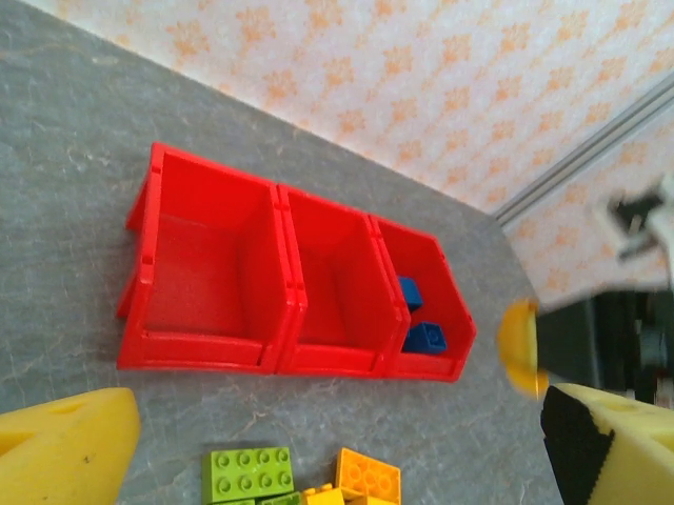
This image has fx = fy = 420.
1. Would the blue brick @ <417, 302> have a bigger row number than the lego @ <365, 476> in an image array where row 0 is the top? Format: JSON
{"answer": "no"}
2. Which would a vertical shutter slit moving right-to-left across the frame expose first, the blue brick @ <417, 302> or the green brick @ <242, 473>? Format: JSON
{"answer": "the blue brick"}
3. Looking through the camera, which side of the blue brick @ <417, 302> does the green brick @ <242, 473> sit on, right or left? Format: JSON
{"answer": "left"}
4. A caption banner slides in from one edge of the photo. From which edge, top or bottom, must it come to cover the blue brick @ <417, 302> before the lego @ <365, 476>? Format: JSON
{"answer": "top"}
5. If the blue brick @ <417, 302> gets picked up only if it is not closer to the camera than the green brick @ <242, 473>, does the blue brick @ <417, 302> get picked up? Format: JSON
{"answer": "yes"}
